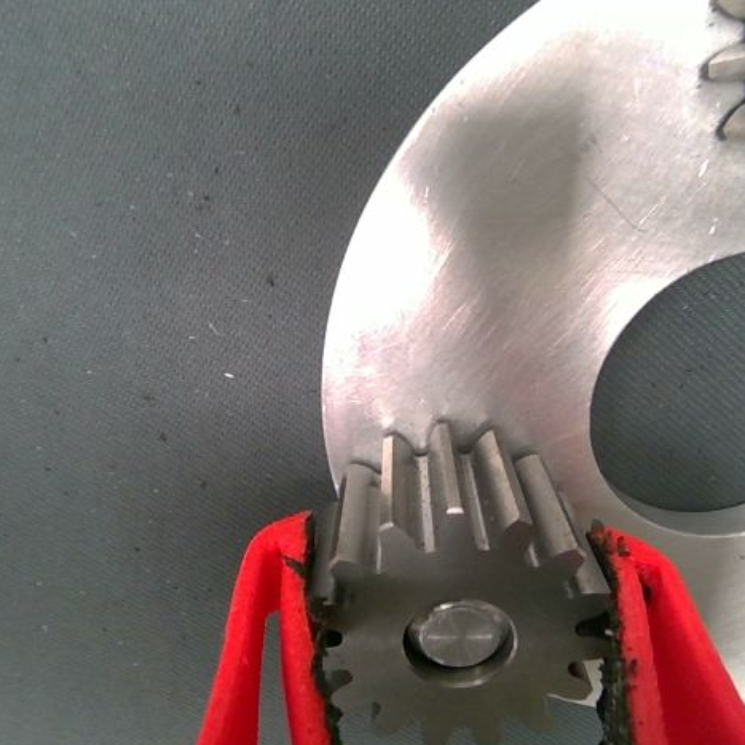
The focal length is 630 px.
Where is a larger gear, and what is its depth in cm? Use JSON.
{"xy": [460, 583], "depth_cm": 8.1}
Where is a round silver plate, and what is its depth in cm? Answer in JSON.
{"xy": [565, 182], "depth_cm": 9.0}
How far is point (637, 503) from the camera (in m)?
0.116
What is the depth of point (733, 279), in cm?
10.2
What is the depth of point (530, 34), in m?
0.083
